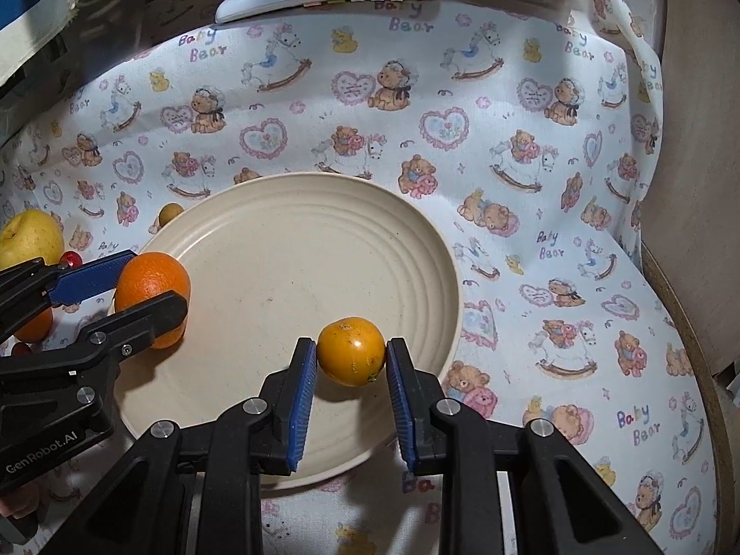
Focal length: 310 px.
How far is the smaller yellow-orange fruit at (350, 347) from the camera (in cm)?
12.1
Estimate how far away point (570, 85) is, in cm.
15.8
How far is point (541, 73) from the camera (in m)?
0.160
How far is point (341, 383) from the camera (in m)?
0.115
